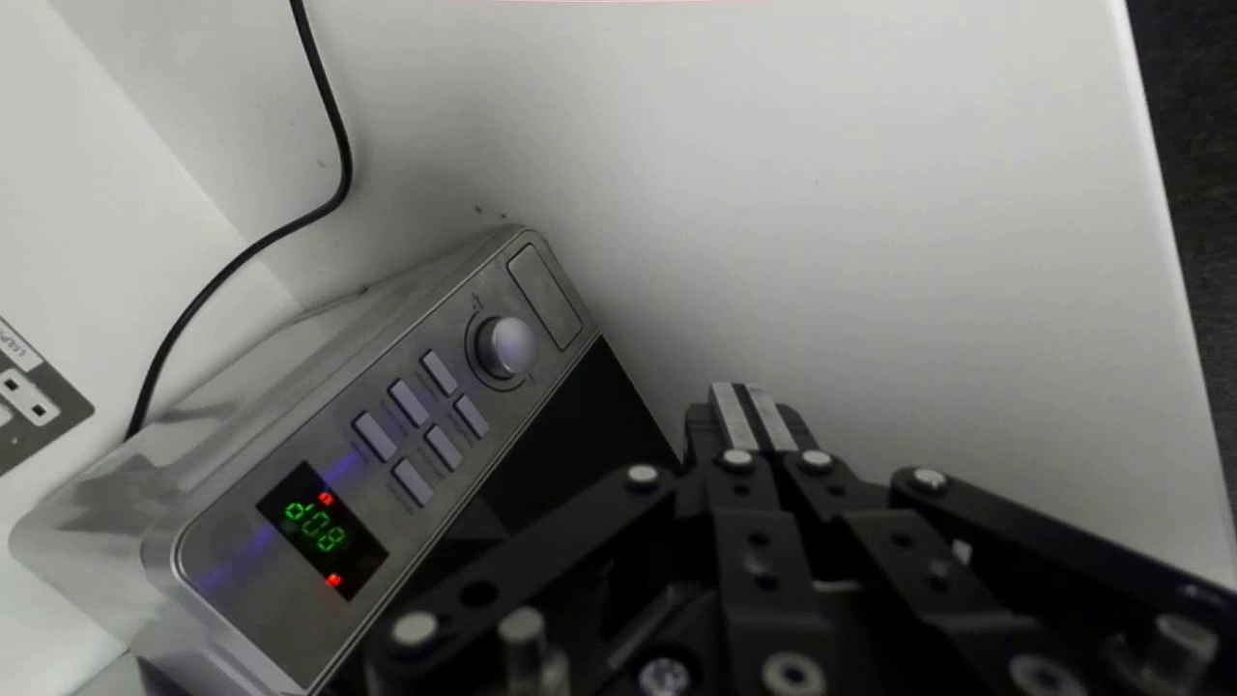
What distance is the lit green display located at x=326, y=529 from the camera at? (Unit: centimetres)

Maybe 25.7 centimetres.

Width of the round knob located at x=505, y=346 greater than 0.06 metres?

no

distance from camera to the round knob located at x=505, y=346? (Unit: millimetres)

The depth is 326 millimetres.

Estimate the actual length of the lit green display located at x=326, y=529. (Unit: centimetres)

It comes to about 5.2 centimetres.

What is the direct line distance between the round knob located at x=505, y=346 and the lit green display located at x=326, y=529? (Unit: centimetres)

~11.5 centimetres

